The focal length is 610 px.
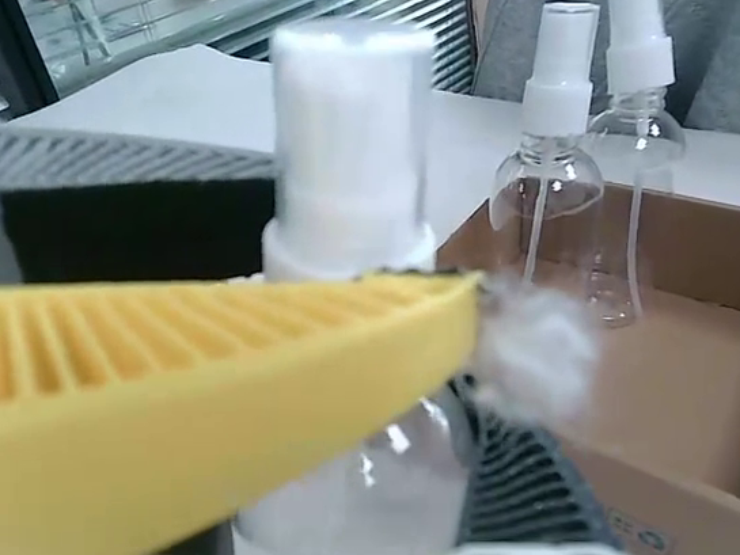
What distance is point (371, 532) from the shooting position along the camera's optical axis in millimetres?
103

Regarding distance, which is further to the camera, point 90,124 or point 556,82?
point 90,124

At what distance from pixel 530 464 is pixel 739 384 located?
217 mm

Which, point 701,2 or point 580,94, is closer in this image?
point 580,94

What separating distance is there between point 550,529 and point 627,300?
24.9 cm

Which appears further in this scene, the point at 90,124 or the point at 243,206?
the point at 90,124

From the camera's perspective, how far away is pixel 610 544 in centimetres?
8.1

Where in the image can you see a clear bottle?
[417,466]

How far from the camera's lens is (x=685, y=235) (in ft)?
0.947

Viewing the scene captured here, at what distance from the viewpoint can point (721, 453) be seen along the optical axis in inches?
9.54

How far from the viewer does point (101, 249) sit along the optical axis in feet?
0.322

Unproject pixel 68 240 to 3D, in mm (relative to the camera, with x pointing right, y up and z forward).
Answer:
(-48, 6, 96)

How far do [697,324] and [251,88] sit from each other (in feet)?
1.678

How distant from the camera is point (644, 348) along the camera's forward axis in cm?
28.8

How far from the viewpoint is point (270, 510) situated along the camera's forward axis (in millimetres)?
104

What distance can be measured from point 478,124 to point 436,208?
119 mm

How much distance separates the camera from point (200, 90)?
0.665 metres

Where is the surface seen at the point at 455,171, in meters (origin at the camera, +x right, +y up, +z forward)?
(0.059, 0.073, 0.423)
